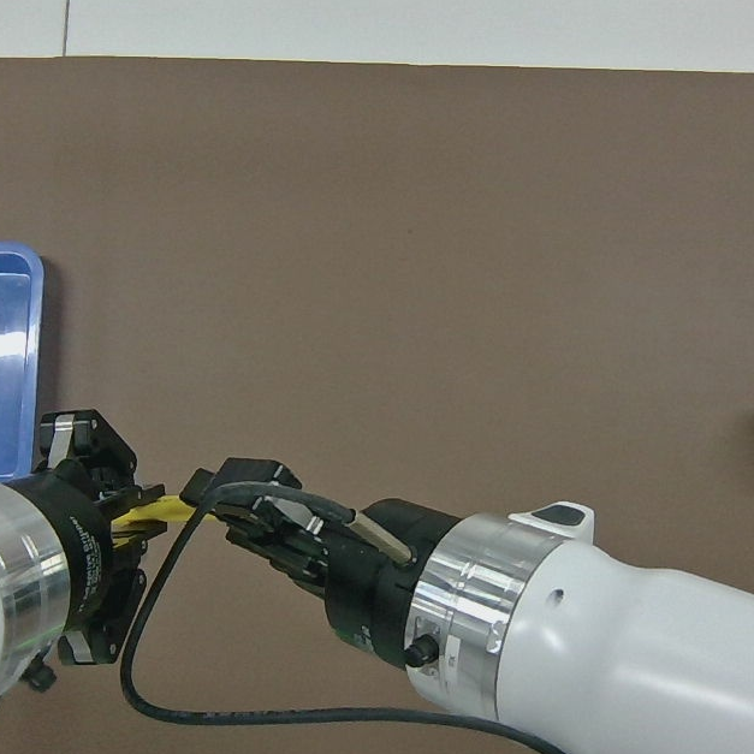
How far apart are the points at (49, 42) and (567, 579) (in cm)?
89.3
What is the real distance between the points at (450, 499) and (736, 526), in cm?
30.0
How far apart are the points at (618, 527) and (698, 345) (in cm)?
21.6
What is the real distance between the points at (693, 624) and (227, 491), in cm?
22.9
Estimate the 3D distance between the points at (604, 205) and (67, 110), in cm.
61.1
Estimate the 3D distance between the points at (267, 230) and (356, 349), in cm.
16.5
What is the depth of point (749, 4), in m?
0.95
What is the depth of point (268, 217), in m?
0.91
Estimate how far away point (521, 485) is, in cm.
86.4
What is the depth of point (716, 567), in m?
0.86
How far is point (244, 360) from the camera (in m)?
0.89
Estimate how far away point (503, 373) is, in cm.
88.8
